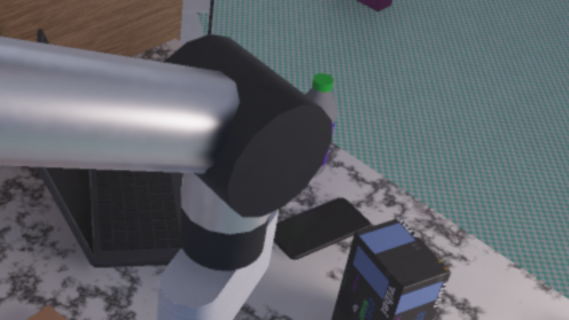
Q1. When you look at this photo, can you tell me which of the two, the point at x=391, y=293 or the phone at x=319, y=228, is positioned farther away from the camera that took it?
A1. phone at x=319, y=228

Q2. At what distance from the camera does the point at x=93, y=197 appear, in metres? Just the number.
A2. 1.25

Q3. Does the point at x=68, y=222 lie beyond 1.5 m of the camera? (yes/no)
A3. no

Q4. checking depth order, the point at x=36, y=220 or the point at x=367, y=281 nearer the camera?
A4. point at x=367, y=281

Q5. What distance is the point at x=457, y=315 from the camera at, in metres? Just the number.
A5. 1.20

Q6. Need depth of the point at x=119, y=178 from the camera. Report lengths in metres. Just the number.
A6. 1.29

